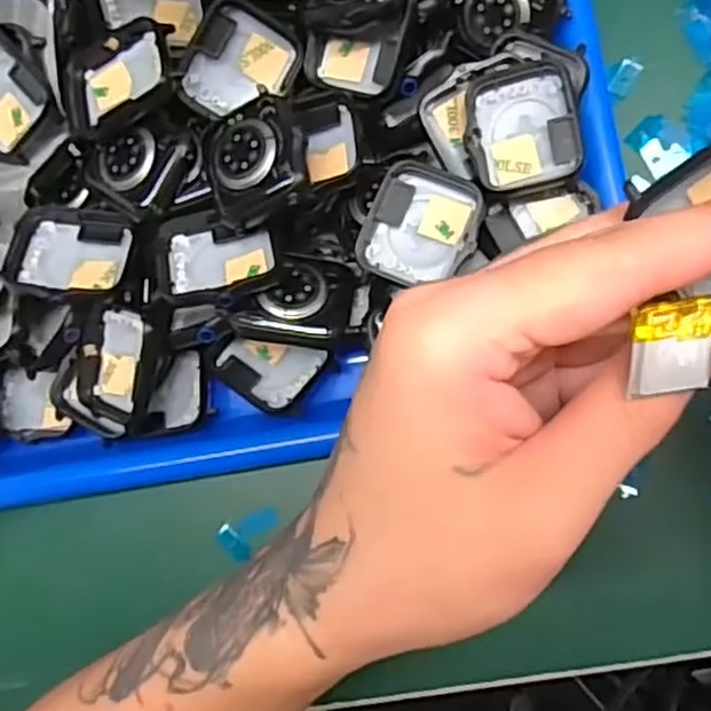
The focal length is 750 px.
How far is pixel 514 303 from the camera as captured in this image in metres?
0.149

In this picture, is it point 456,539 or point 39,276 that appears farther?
point 39,276

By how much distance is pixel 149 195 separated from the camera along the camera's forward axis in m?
0.277

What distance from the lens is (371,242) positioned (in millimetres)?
267

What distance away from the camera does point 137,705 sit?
215 mm

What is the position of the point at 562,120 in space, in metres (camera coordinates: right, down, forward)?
(0.074, -0.082, 0.250)

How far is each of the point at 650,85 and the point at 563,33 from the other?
0.156 ft

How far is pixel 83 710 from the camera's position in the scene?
0.765 feet

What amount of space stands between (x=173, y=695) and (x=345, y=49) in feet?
0.730

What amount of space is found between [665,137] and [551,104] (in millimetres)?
59

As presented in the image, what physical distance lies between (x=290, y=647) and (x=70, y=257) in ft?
0.596

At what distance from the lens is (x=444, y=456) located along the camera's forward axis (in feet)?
0.515

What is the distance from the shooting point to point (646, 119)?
28.1 centimetres

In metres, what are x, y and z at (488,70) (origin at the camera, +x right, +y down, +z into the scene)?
(0.049, -0.102, 0.259)

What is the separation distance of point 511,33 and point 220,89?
4.34 inches

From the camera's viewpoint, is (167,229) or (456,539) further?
(167,229)

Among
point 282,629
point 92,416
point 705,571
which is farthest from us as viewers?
point 92,416

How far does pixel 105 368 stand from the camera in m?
0.303

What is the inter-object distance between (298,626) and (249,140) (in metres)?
0.164

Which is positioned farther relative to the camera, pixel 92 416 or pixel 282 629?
pixel 92 416

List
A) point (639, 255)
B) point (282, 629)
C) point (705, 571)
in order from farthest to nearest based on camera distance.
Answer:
1. point (705, 571)
2. point (282, 629)
3. point (639, 255)

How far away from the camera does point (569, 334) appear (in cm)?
15.1

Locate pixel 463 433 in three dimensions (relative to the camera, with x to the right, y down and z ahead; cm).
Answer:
(2.4, 1.6, 15.6)
